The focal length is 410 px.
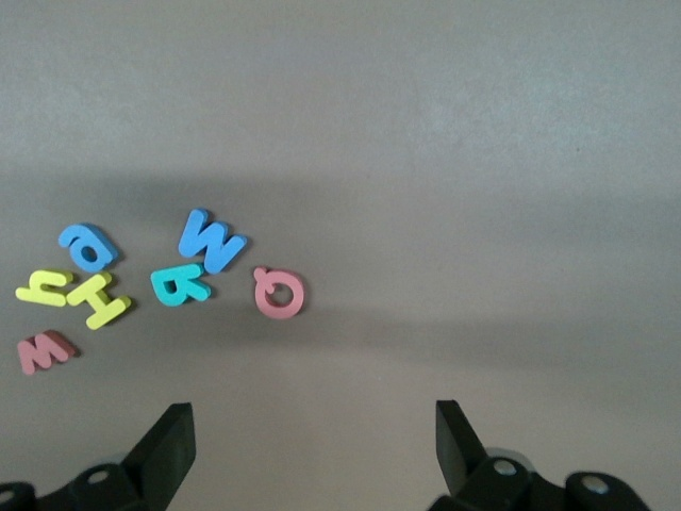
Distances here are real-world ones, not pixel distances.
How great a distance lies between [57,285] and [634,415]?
41.5cm

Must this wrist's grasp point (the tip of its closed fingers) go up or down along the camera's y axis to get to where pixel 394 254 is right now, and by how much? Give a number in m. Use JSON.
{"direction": "up", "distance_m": 0.061}

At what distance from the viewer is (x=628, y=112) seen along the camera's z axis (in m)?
0.246

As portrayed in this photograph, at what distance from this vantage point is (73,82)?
0.248 metres

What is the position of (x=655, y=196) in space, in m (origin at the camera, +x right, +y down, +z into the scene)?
(0.198, -0.038, 0.258)

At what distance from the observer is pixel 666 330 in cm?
27.9

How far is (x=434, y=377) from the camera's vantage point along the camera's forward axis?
11.42 inches

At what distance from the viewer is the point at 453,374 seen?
0.949 ft

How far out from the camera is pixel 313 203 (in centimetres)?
26.3

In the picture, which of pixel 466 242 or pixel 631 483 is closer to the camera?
pixel 466 242

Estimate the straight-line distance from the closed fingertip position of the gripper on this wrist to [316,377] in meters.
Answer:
0.131

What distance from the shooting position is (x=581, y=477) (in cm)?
9.9

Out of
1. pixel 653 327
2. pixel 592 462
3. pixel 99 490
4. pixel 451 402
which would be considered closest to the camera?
pixel 99 490

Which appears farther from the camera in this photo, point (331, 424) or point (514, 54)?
point (331, 424)

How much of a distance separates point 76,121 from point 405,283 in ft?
0.761

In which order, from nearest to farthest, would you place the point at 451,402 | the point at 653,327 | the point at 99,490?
the point at 99,490, the point at 451,402, the point at 653,327

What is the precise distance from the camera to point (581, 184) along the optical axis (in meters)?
0.256

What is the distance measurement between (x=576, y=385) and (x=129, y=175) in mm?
335

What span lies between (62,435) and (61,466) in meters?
0.028

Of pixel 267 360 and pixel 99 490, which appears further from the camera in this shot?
pixel 267 360

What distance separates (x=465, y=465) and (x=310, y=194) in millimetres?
185

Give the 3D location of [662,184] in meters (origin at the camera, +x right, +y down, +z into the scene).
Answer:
(0.201, -0.045, 0.256)

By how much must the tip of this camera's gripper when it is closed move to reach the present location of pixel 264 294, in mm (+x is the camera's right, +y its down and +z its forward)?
(-40, -35, 106)

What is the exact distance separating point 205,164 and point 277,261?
7.6 centimetres

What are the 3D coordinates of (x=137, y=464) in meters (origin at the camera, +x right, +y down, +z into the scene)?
(-0.057, 0.058, 0.113)

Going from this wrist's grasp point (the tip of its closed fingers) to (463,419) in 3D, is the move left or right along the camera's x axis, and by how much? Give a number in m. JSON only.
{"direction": "right", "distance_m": 0.050}

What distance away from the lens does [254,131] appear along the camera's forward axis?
253 millimetres
